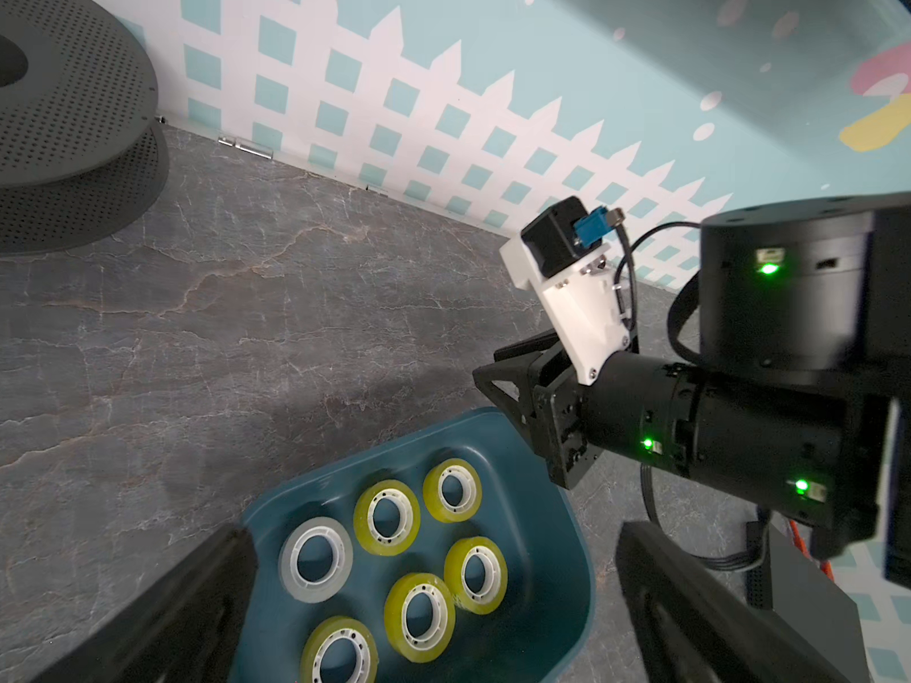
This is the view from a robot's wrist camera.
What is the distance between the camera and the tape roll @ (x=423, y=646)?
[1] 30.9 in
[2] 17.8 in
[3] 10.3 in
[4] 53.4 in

3

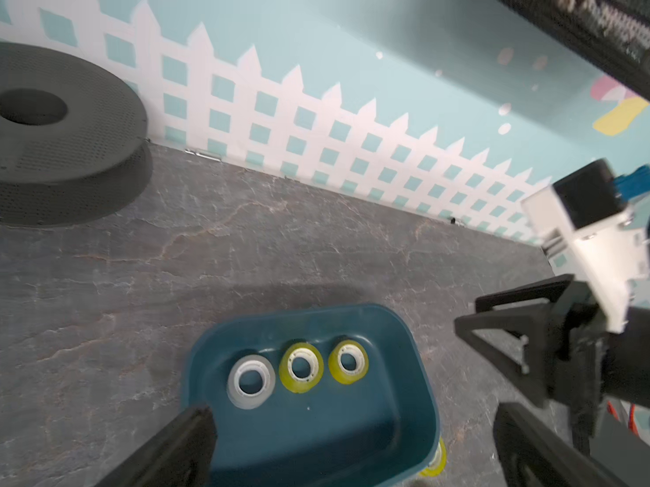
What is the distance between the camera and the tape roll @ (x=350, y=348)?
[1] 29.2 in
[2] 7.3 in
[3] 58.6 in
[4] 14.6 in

4

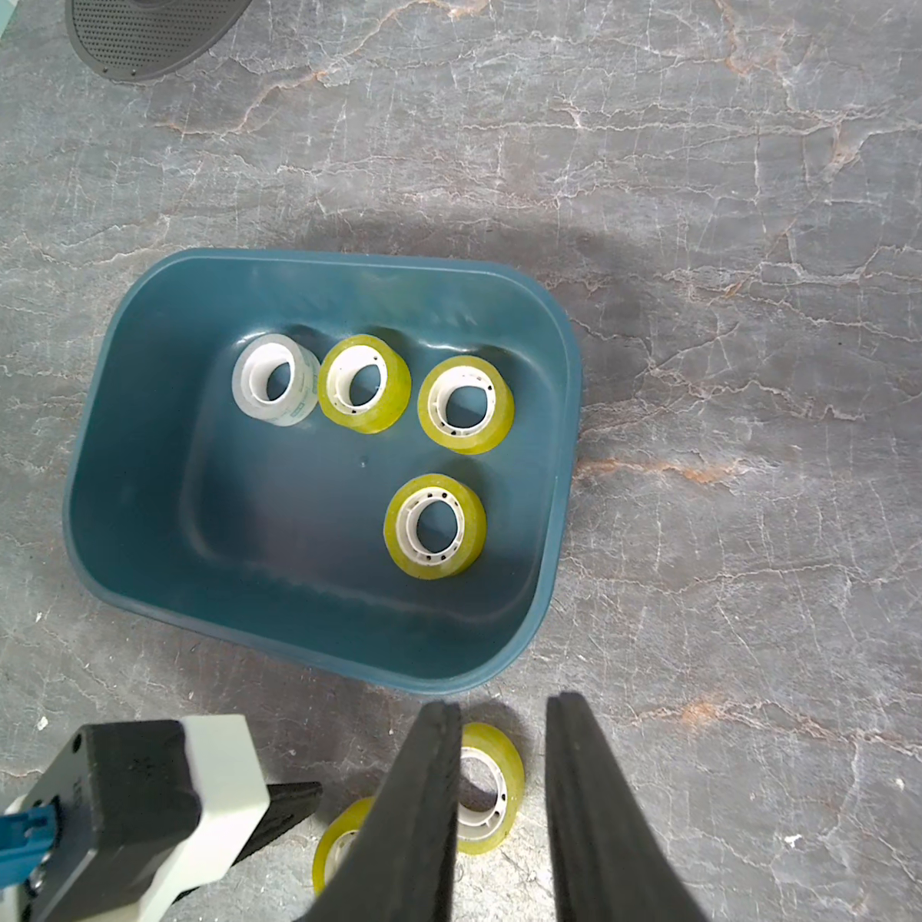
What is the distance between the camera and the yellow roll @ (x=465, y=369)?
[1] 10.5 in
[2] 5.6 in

1

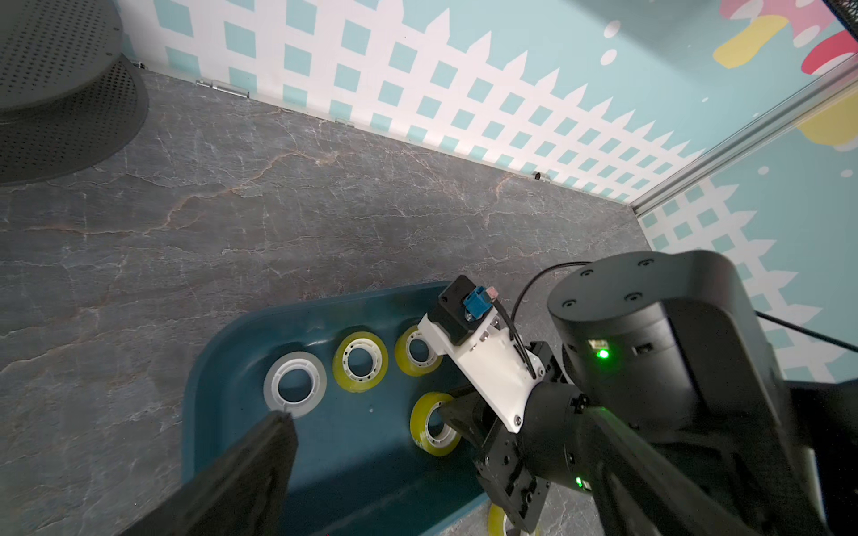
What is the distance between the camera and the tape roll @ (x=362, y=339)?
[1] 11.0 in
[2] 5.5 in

1

